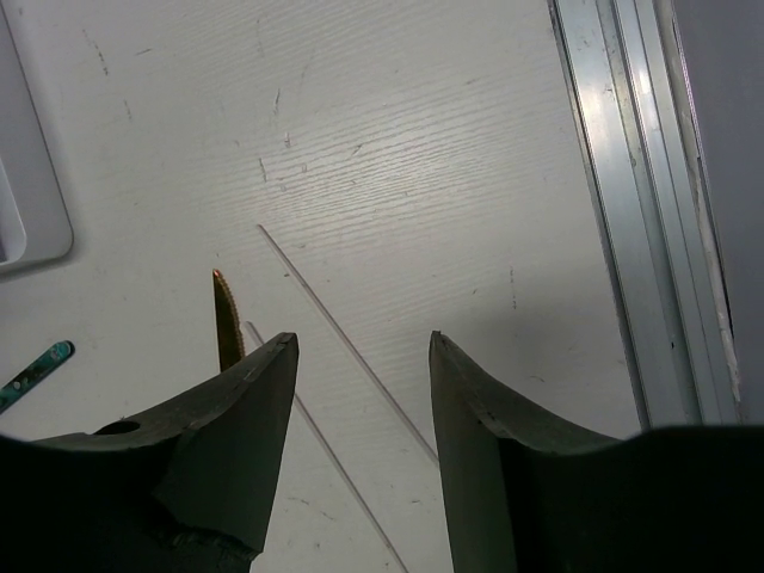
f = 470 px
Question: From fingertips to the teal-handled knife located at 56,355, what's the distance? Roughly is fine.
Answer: Around 31 cm

